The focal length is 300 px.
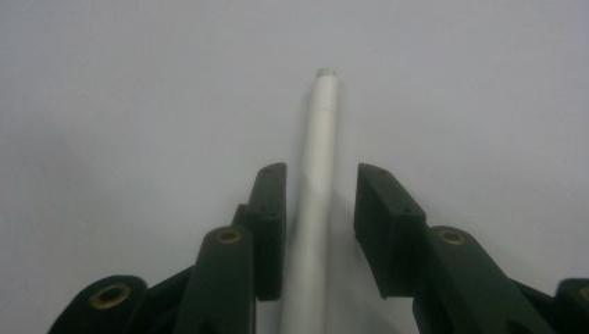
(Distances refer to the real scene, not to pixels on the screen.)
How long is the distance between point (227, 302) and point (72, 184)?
0.385 ft

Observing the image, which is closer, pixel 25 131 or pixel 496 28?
pixel 25 131

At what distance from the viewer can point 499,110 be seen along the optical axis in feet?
0.46

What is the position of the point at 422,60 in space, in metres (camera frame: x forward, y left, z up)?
(0.162, -0.070, 0.057)

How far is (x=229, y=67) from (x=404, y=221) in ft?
0.44

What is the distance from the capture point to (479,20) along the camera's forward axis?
0.588 feet

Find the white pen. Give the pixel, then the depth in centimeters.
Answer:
(314,209), 10.7 centimeters

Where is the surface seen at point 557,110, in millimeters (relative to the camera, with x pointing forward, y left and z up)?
(139, -122, 26)

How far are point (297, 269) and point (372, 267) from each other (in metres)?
0.03

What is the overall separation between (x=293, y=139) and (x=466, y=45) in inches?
4.53

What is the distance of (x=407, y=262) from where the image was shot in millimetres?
71

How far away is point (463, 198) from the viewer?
118mm

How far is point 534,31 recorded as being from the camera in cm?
17.1

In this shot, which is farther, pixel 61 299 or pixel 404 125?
pixel 404 125

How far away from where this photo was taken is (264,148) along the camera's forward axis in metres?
0.14

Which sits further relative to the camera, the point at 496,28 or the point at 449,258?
the point at 496,28

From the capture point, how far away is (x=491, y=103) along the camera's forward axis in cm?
14.3

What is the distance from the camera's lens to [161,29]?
18.8cm
